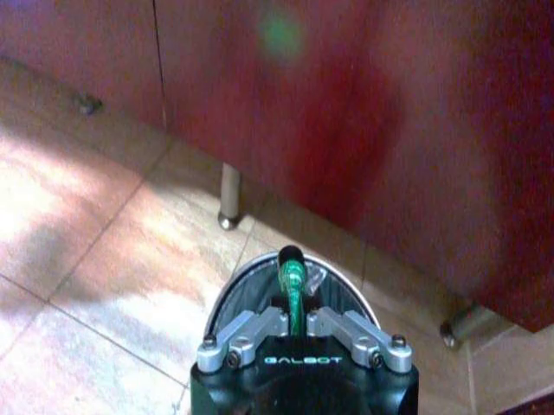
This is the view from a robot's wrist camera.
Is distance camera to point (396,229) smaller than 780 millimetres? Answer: yes
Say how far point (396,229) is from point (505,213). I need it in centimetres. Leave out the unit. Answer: 15.8
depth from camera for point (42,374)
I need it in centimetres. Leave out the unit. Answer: 56.5
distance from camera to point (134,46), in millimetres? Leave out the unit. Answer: 494
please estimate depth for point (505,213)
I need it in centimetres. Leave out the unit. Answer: 42.5
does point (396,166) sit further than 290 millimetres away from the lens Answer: yes
